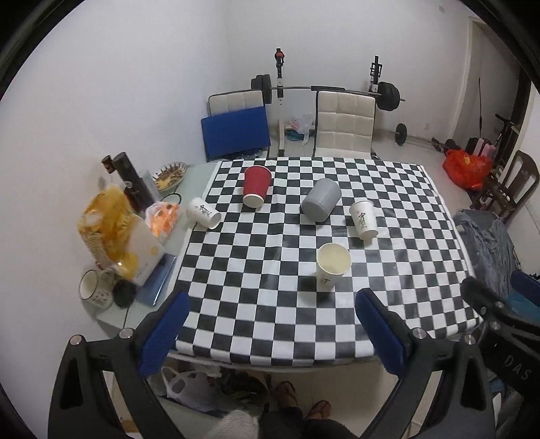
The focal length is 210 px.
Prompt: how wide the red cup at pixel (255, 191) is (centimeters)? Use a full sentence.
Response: The width of the red cup at pixel (255, 191) is 7.4 cm.

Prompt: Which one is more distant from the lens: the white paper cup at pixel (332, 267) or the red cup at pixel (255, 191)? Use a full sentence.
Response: Of the white paper cup at pixel (332, 267) and the red cup at pixel (255, 191), the one farther from the camera is the red cup.

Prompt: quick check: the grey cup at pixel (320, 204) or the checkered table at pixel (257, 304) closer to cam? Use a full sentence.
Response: Checking the grey cup at pixel (320, 204) against the checkered table at pixel (257, 304), the one with less depth is the checkered table.

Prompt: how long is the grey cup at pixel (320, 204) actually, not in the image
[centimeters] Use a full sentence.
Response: From one end to the other, the grey cup at pixel (320, 204) is roughly 12.7 cm.

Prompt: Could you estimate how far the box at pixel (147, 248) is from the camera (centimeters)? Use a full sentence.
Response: The box at pixel (147, 248) is at a depth of 47.1 cm.

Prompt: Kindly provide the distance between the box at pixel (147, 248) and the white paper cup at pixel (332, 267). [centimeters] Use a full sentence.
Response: The real-world distance between the box at pixel (147, 248) and the white paper cup at pixel (332, 267) is approximately 45.0 cm.

